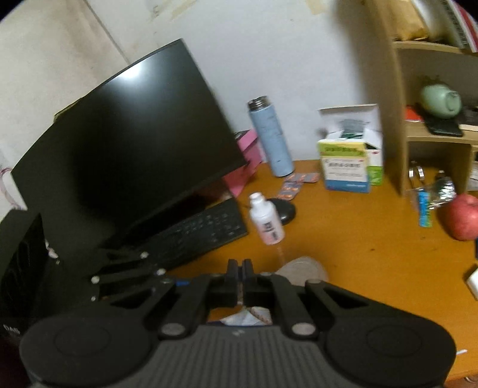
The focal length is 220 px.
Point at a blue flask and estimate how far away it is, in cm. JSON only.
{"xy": [261, 111], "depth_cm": 49.0}
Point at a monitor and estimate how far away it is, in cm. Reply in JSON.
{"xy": [150, 136], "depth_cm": 42.7}
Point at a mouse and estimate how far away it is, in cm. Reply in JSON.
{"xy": [286, 209], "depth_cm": 45.6}
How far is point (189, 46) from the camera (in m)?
0.53
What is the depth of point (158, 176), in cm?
45.8
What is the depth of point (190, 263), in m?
0.49
